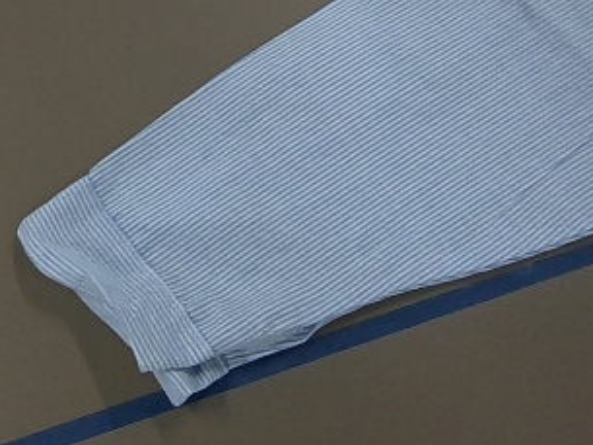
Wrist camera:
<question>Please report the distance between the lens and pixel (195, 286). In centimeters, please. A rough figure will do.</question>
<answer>approximately 41 centimeters</answer>
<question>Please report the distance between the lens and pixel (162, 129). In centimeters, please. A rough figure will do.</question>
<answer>approximately 42 centimeters</answer>
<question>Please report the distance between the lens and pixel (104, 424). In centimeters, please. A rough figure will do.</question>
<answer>approximately 40 centimeters</answer>
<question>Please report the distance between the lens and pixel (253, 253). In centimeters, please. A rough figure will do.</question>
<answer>approximately 42 centimeters</answer>
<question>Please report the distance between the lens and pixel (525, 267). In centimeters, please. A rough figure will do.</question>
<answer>approximately 44 centimeters</answer>
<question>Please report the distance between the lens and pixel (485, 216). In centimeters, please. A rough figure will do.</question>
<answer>approximately 44 centimeters</answer>
